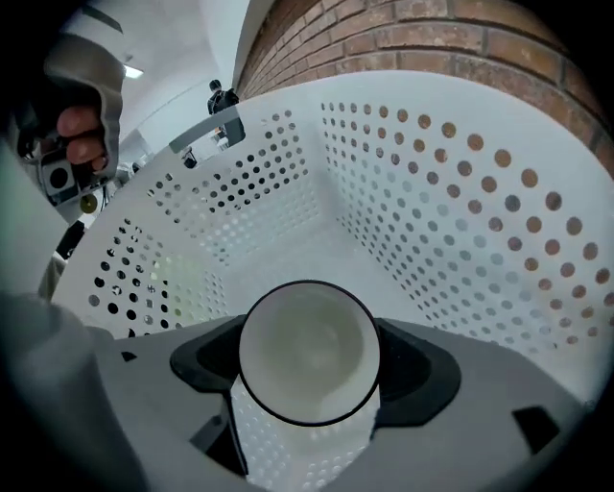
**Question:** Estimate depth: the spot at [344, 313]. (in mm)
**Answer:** 90 millimeters

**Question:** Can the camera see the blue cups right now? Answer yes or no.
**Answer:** no

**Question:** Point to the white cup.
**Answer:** [307, 340]

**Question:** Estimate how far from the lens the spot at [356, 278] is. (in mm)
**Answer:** 210 millimeters

